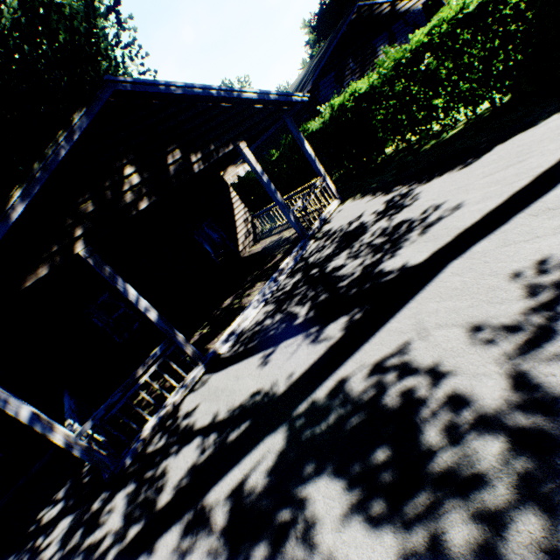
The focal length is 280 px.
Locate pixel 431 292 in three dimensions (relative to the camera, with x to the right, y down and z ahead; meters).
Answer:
(2.21, 0.18, 4.07)

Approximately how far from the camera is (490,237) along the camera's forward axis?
4.21m

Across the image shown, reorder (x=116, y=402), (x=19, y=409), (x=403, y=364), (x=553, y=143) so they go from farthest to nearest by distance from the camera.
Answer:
(x=116, y=402)
(x=553, y=143)
(x=19, y=409)
(x=403, y=364)

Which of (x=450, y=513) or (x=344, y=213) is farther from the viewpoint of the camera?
(x=344, y=213)

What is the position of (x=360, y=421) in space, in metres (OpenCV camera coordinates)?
(0.91, 1.61, 3.20)

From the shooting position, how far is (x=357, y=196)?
9.91 meters

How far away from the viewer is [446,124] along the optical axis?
8.35 meters

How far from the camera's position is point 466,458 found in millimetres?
2348

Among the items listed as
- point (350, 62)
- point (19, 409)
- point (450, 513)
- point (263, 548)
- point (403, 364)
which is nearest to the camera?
point (450, 513)

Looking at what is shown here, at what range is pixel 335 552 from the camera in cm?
240

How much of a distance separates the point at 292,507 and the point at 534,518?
2.04 m

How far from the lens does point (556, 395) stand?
7.55 feet

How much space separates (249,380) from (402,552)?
3.40 m

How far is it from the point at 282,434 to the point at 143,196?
553cm

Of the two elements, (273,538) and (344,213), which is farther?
(344,213)

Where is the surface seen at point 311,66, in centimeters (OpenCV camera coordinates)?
(230, -1539, 2014)

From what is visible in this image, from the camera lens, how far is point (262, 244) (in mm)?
12656

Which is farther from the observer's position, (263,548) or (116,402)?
(116,402)

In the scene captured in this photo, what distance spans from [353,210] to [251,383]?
6.36 metres

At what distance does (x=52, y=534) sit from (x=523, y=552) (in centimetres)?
744

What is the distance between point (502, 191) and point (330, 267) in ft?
11.5

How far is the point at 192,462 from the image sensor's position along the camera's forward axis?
14.4 feet

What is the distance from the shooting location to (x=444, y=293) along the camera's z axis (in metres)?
3.91
